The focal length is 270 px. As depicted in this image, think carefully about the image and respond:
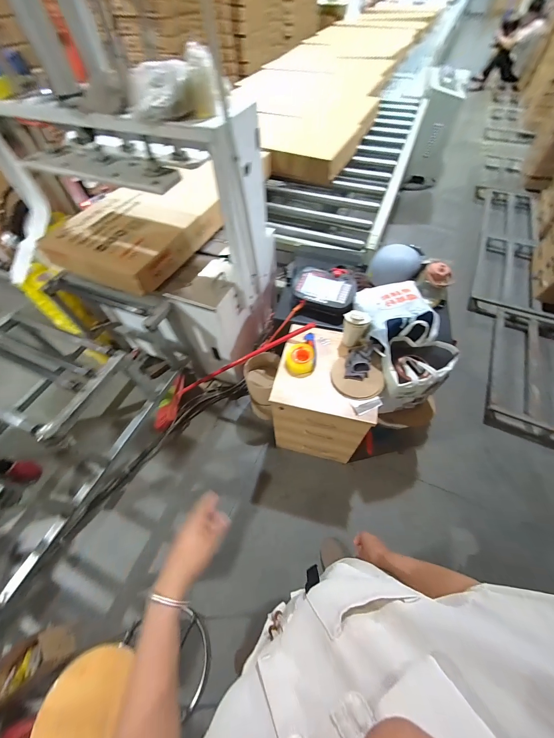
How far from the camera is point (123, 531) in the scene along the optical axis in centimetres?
127.7

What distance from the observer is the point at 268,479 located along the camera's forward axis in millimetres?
1394

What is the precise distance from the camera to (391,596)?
0.247 metres

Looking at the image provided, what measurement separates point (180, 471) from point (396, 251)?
5.189 feet

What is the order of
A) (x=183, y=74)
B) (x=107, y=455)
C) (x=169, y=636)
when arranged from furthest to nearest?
(x=107, y=455), (x=183, y=74), (x=169, y=636)

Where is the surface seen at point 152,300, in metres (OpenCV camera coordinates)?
(-0.545, -0.297, 1.195)

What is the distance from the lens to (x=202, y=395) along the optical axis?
5.406 ft

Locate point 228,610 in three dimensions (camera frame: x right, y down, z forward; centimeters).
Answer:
(-20.4, 102.8, 116.2)

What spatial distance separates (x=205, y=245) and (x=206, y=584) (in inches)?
61.64

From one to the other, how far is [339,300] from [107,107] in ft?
3.310

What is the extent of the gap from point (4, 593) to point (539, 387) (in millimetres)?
2659

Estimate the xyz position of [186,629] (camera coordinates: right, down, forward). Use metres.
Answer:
(-0.363, 1.051, 1.103)

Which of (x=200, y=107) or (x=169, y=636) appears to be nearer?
(x=169, y=636)

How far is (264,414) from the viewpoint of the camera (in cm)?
150.5

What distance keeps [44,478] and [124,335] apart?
34.13 inches

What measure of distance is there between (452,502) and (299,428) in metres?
0.889

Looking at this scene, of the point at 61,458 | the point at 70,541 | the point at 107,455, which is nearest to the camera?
the point at 107,455

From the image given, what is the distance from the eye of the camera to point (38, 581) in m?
1.208

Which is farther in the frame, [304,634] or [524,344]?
[524,344]

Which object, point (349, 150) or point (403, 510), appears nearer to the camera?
point (403, 510)

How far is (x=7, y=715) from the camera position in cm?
102.0

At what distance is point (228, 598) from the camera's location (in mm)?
1179

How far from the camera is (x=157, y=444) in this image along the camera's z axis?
4.973 feet
